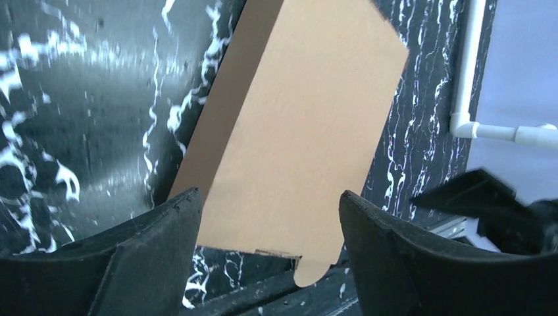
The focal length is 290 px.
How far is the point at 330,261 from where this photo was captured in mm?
304

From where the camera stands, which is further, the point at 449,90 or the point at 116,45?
the point at 449,90

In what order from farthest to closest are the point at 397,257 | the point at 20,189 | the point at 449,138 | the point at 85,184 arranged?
the point at 449,138 → the point at 85,184 → the point at 20,189 → the point at 397,257

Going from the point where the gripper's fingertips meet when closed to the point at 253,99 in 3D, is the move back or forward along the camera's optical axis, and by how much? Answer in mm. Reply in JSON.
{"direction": "forward", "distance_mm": 58}

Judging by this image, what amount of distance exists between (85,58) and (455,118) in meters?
0.640

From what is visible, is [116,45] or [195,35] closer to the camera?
[116,45]

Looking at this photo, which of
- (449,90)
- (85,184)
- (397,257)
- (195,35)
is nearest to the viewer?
(397,257)

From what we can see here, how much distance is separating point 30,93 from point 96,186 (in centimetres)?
7.3

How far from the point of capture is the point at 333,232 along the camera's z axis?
298 millimetres

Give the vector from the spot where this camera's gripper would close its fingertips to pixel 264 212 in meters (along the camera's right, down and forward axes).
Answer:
(-0.006, 0.025, 0.084)

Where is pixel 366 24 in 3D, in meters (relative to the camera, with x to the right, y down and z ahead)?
(0.089, -0.131, 0.272)

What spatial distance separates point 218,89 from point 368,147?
0.173 metres

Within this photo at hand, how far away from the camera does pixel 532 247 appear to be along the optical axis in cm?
25.3

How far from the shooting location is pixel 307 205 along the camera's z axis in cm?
26.5

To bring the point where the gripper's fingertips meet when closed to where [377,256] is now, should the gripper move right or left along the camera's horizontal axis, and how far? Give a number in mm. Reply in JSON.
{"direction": "right", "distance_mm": 37}

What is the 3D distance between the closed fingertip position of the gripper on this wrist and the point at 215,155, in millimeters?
74

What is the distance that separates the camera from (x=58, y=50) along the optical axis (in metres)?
0.182

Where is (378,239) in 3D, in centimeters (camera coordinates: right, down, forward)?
(3.5, 2.6, 9.4)

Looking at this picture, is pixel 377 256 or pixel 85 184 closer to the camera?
pixel 377 256

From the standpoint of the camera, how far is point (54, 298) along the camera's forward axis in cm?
5.4

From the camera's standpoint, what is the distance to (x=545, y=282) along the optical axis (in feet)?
0.134

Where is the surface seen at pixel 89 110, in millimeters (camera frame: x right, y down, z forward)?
(-130, -35, 198)

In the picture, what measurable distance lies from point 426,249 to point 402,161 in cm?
46.6

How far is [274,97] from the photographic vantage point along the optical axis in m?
0.219

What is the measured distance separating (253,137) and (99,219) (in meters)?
0.132

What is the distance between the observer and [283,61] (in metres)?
0.219
